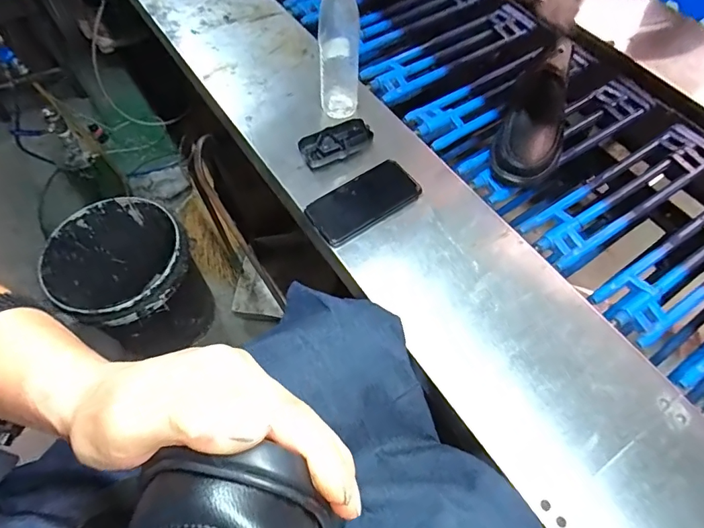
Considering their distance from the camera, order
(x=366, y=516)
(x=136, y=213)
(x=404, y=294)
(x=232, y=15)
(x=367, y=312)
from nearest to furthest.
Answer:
(x=366, y=516), (x=367, y=312), (x=404, y=294), (x=232, y=15), (x=136, y=213)

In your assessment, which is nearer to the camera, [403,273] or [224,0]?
[403,273]

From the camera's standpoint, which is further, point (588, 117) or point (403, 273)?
point (588, 117)

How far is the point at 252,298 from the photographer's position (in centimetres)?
142.0

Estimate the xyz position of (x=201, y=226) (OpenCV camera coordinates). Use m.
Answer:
(-0.473, -0.119, 1.404)

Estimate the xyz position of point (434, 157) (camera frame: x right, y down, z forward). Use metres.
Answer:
(0.134, -0.173, 0.727)

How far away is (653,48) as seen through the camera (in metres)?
0.972

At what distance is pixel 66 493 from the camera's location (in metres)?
0.378

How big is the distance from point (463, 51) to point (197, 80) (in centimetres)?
52.1

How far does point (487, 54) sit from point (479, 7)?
18.2 cm

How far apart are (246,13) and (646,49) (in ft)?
2.834

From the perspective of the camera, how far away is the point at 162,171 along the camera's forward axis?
1.602 meters

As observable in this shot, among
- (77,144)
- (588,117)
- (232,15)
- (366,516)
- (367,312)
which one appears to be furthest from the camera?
(77,144)

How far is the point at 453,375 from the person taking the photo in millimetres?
542

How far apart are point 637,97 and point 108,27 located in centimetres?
184.6

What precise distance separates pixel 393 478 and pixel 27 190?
5.631 feet

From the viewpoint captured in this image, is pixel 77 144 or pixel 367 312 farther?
pixel 77 144

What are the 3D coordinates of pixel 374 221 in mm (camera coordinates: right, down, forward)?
(32, -60, 629)

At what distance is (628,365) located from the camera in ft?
1.748

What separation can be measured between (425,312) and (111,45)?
6.339 feet

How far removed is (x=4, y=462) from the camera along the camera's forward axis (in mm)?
260

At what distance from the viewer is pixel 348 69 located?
2.290 feet

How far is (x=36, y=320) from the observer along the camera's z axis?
0.878ft
